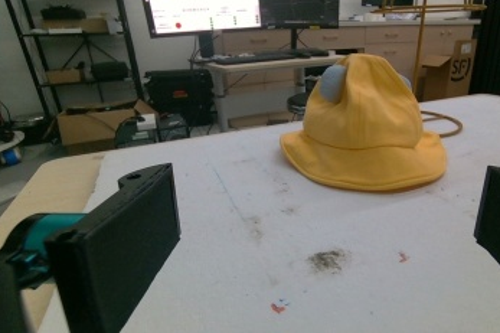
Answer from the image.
**What distance separates the blue ear at (335, 75) from the yellow hat at (363, 149) in centimeters? Just the number.**
9.2

**Compute the depth of the yellow hat in camera coordinates. I need it in centimeters. Just the number.**
32.0

**Before I do anything, I need to know how wide the yellow hat is. I need it in centimeters. Just the number.**
14.8

**Camera distance of the blue ear at (335, 75) in centimeters? Just the number.**
35.0

